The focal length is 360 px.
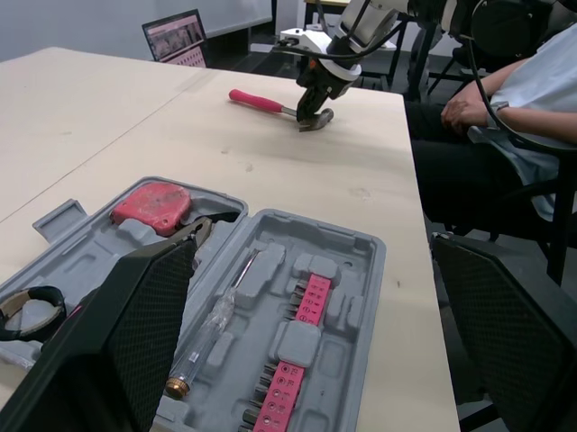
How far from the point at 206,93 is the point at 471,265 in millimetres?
632

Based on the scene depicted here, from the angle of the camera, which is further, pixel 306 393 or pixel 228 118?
pixel 228 118

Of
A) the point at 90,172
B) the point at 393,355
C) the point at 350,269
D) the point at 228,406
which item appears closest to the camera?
the point at 228,406

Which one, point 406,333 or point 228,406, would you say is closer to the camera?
point 228,406

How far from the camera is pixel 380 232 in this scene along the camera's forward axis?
353 millimetres

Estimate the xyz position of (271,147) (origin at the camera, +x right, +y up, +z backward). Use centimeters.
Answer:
(-2.2, 9.6, -48.2)

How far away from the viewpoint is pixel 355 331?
241mm

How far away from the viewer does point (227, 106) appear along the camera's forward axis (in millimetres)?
591

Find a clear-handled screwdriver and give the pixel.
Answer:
(213, 328)

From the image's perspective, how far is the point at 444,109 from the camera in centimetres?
100.4

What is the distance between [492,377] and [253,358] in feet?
0.560

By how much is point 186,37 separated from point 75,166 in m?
0.784

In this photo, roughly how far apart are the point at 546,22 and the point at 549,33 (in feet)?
0.089

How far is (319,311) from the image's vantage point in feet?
0.813

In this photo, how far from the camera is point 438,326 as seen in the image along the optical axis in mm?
266

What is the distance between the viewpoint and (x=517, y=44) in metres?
0.321

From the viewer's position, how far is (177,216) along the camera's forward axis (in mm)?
319

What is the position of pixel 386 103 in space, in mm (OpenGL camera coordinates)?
(186, 216, -671)
